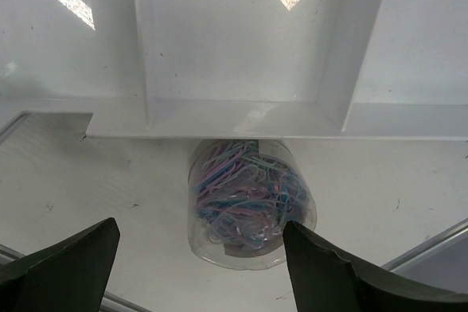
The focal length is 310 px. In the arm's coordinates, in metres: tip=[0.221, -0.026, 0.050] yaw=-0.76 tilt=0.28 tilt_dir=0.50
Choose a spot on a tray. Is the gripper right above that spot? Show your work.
Tray: at (236, 126)
Going straight down, the gripper lands at: (200, 225)
Error right in the picture ≈ 0.017 m
Error up in the picture ≈ 0.046 m
Picture right, in the arm's axes = (cos(yaw), sin(yaw)) = (cos(-0.76), sin(-0.76)) = (0.725, -0.689)
Picture up, in the arm's axes = (-sin(yaw), cos(yaw)) = (0.689, 0.725)
Move = error right · picture right + error up · picture up = 0.017 · (0.725, -0.689) + 0.046 · (0.689, 0.725) = (0.044, 0.022) m
Goal = tip + move = (0.221, -0.026) + (0.044, 0.022) = (0.265, -0.004) m
Distance to move = √(0.044² + 0.022²) = 0.049 m
Lined up (within 0.02 m)? 0.049 ≥ 0.02, so no
